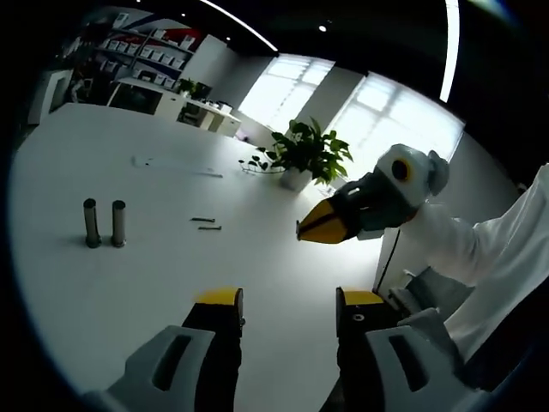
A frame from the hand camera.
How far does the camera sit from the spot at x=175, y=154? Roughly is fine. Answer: 0.48 metres
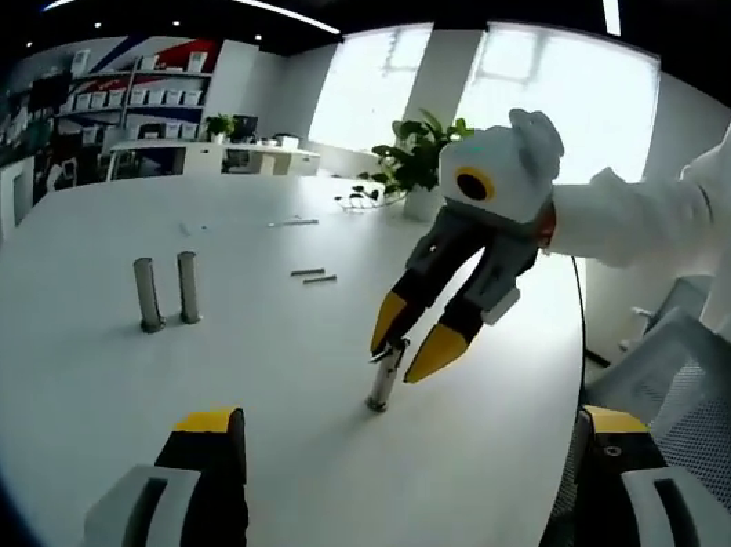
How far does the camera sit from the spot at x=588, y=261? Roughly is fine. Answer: 1.82 metres
